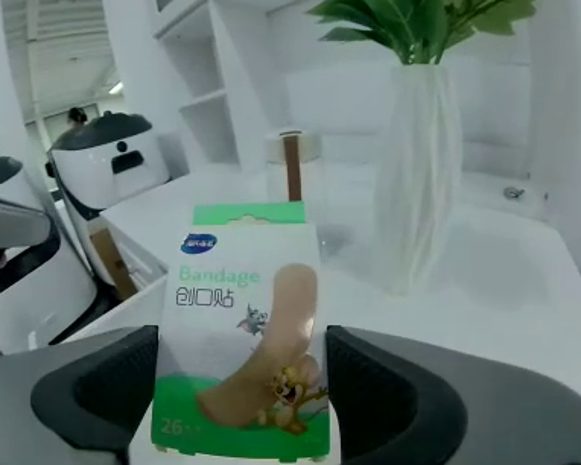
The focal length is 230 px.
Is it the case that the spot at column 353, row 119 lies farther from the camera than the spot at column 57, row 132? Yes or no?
No.
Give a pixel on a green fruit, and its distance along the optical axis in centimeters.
I can't find the green fruit in this picture.
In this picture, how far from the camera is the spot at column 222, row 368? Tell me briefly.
The spot at column 222, row 368 sits 7.7 cm from the camera.
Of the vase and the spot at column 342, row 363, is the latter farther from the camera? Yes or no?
No.
